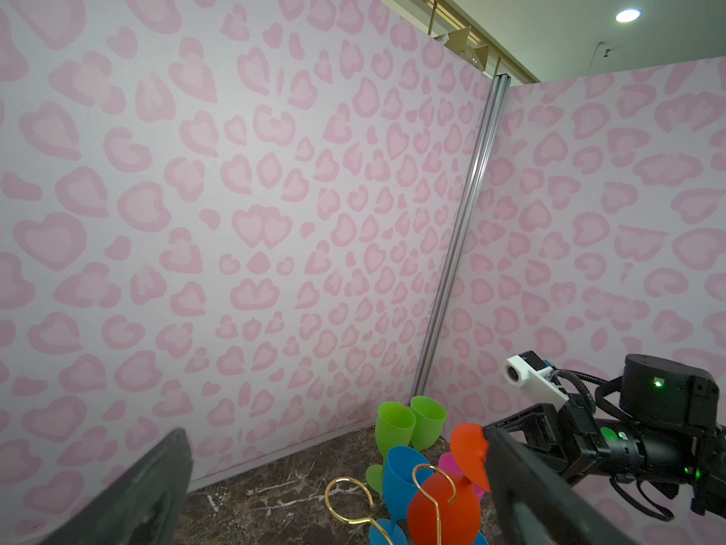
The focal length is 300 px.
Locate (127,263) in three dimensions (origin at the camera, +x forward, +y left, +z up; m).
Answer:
(0.443, 0.370, 0.013)

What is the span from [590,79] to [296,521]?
3.540ft

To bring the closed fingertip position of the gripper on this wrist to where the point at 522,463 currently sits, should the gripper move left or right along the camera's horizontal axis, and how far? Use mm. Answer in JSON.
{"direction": "right", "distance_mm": 49}

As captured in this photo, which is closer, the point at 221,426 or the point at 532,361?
the point at 532,361

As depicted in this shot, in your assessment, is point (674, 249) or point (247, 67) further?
point (674, 249)

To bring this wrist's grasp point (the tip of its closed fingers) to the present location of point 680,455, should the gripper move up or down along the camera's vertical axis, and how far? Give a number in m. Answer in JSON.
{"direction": "down", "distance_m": 0.130}

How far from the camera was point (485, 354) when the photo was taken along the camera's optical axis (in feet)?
2.976

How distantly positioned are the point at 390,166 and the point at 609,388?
0.550 metres

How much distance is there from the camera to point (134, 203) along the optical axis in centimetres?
43.1

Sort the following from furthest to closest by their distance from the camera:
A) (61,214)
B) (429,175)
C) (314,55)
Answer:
(429,175) → (314,55) → (61,214)

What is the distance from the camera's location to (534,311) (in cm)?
81.8

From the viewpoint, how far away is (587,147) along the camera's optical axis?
0.743 meters

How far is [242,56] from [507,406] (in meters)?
0.964

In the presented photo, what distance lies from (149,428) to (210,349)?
6.54 inches

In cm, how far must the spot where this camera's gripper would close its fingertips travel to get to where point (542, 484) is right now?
5.5

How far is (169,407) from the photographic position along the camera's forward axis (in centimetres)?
53.9

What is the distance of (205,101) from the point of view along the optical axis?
0.460 meters

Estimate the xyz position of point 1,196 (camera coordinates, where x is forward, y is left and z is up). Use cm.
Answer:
(33.8, 45.3, 8.9)

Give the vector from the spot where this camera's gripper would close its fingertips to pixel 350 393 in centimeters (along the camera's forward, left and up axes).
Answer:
(76.2, 3.0, -26.5)

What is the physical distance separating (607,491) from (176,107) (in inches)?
42.68

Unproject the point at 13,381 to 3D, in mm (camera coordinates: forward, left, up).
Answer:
(387, 498, -145)

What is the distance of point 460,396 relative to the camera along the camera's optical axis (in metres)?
0.962

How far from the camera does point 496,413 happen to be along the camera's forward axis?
0.885 metres

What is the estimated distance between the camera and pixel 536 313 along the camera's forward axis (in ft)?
2.678

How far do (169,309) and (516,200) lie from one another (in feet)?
2.786

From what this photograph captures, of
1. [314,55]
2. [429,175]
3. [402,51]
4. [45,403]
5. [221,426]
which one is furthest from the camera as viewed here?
[429,175]
